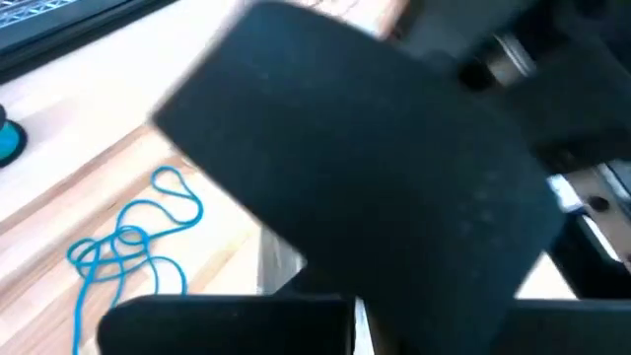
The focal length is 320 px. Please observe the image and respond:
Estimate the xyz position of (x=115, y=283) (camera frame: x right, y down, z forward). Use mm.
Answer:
(-168, 86, 262)

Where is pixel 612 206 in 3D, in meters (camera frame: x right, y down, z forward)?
(0.091, 0.008, 0.098)

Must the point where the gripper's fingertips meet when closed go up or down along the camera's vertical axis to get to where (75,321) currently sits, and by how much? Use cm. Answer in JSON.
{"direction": "down", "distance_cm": 9.0}

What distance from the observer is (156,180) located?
1.039 ft

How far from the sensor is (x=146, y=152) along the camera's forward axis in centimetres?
33.1

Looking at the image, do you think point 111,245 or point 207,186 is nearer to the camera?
point 111,245

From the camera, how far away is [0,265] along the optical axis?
254mm

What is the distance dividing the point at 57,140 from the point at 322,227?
38.4cm

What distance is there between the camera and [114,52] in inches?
15.54

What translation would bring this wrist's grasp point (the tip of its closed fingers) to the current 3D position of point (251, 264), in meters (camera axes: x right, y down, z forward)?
(-0.071, 0.058, 0.182)

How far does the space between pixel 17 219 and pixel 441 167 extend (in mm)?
362

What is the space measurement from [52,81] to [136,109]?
10.0cm

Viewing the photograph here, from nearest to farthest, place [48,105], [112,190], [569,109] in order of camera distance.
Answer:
[569,109]
[112,190]
[48,105]

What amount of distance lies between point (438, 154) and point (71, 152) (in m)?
0.38

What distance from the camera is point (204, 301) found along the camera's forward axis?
0.04 metres

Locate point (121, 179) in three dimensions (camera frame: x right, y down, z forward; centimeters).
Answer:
(-19.3, 0.0, 31.1)

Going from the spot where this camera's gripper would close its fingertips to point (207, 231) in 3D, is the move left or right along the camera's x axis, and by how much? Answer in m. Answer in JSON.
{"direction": "left", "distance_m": 0.114}

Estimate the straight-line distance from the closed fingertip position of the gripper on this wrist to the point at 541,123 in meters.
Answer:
0.06

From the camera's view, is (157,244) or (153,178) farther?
(153,178)

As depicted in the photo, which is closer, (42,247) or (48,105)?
(42,247)

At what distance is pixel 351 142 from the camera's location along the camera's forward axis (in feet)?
0.15

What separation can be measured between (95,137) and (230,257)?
194mm

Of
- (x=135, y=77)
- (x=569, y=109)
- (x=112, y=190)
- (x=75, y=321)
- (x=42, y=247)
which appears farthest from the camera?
(x=135, y=77)

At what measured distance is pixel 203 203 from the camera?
0.31m

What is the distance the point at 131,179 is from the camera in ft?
1.02

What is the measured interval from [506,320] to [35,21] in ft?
1.73

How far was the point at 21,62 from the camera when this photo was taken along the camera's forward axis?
1.146 feet
